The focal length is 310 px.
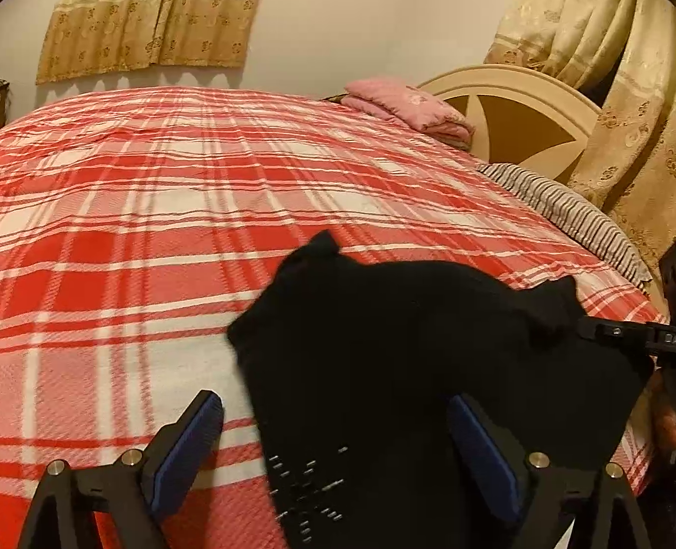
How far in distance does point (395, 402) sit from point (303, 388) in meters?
0.04

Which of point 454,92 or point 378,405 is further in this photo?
point 454,92

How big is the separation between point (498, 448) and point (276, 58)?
2.37m

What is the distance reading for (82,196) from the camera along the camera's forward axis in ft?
0.61

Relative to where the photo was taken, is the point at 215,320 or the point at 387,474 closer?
the point at 387,474

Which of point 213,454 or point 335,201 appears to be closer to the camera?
point 213,454

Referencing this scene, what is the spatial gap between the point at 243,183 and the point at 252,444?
0.24m

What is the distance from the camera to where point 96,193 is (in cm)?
19.3

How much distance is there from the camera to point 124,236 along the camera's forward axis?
16.5 cm

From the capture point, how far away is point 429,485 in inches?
3.27

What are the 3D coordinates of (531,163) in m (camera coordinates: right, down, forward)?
(0.806, -0.489, 1.033)

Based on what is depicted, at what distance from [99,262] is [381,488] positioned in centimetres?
18.6

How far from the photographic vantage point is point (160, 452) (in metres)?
0.06

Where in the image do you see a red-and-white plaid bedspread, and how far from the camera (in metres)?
[132,215], 0.185 metres

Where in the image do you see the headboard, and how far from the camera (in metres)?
(518, 112), 1.039 metres

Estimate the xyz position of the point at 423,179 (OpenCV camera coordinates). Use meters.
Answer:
(0.145, -0.165, 0.492)

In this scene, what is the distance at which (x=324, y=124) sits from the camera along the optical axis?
2.191 ft

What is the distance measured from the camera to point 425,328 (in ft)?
0.40

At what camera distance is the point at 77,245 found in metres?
0.14
